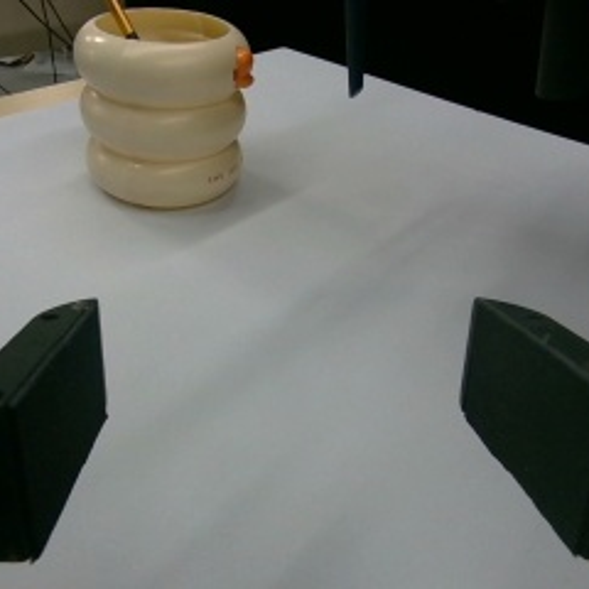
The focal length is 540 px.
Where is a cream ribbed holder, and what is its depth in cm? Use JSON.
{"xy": [165, 79], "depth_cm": 28.0}
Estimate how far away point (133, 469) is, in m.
0.198
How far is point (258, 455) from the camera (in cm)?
20.8
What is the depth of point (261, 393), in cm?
23.2
